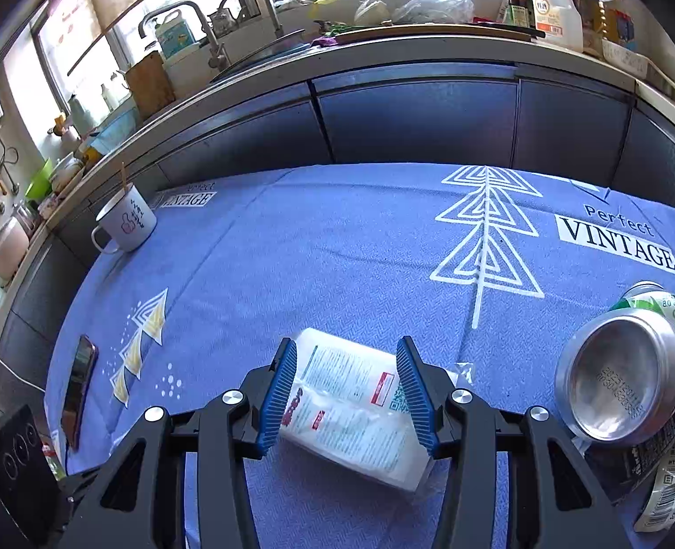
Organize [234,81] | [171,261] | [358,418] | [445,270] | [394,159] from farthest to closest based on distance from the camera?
[394,159] → [234,81] → [171,261] → [445,270] → [358,418]

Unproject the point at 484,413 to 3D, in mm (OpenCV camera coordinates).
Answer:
(43, 41, 64)

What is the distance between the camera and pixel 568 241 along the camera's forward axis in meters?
0.17

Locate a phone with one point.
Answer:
(78, 383)

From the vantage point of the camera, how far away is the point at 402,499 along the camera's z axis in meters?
0.11

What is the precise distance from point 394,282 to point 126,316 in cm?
32.3

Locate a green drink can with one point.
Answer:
(625, 379)

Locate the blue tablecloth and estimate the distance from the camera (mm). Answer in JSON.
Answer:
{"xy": [342, 255], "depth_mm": 224}

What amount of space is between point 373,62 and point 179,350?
46.8cm

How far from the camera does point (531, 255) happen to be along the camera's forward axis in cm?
17.1

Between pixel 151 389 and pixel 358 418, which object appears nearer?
pixel 358 418

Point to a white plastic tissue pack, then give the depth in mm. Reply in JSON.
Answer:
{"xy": [355, 406], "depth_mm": 117}

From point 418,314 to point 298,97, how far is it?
16.23 inches

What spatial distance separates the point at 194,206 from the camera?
0.38 meters

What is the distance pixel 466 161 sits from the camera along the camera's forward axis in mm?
469

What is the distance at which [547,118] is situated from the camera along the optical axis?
35.4cm

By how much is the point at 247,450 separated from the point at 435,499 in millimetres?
110

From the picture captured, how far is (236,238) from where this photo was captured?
11.21 inches

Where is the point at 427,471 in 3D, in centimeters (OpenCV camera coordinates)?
(3.9, 8.8, 9.4)

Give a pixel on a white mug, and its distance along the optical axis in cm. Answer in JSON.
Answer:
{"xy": [127, 222], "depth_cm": 33.7}

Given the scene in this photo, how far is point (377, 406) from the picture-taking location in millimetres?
114

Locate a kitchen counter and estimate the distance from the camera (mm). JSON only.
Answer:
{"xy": [386, 47], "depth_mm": 312}
